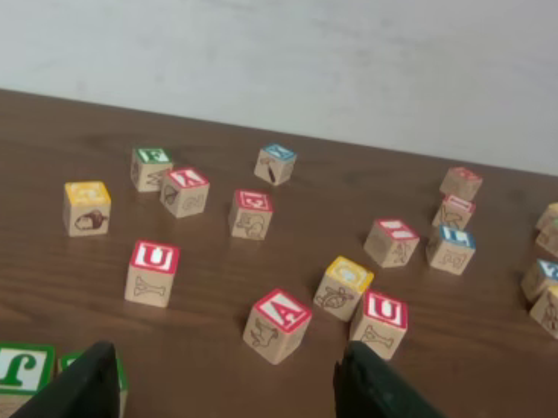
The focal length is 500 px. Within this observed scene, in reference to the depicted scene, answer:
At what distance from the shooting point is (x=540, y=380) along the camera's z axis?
38.1 centimetres

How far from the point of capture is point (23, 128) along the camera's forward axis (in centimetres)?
48.2

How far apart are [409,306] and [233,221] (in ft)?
0.523

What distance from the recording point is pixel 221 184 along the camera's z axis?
1.621 ft

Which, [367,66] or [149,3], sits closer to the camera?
[149,3]

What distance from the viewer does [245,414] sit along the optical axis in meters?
0.284

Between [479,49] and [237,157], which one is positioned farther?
[479,49]

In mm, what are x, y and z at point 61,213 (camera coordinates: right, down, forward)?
(-177, 4, 384)

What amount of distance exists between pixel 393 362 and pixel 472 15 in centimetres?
45.6

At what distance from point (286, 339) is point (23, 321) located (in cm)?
16.2

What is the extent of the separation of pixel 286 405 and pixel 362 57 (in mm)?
451

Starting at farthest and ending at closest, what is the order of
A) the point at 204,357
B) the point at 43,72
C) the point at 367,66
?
the point at 367,66 → the point at 43,72 → the point at 204,357

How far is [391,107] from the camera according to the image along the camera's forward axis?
662 mm

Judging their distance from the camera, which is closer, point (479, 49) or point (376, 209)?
point (376, 209)

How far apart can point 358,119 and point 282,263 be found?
1.034 ft

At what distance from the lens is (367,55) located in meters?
0.616

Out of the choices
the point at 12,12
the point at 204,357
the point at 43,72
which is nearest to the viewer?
the point at 204,357

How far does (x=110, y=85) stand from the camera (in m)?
0.570

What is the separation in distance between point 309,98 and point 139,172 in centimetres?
27.8

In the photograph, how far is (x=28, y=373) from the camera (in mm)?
229

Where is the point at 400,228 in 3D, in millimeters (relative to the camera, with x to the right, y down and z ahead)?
(106, 17, 452)

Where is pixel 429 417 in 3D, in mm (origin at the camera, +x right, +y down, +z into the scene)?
(20, 28, 69)

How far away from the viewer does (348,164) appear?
61.8 cm
